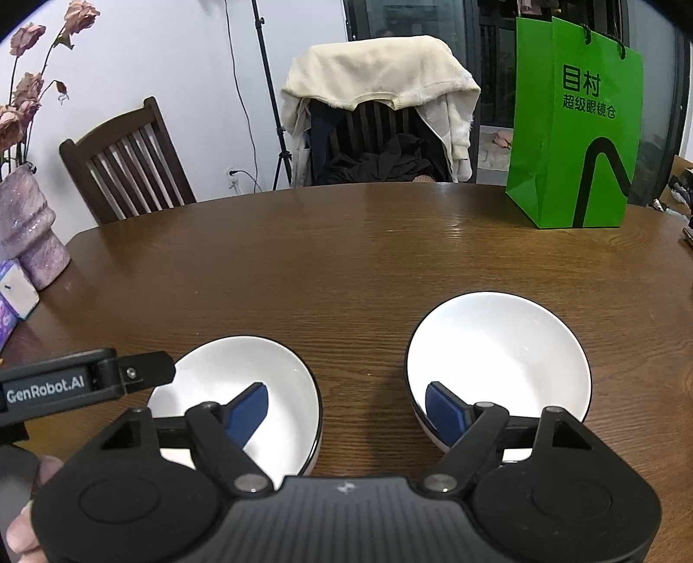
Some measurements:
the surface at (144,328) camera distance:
31.1 centimeters
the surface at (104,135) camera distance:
60.5 centimeters
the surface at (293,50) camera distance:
113.4 centimeters
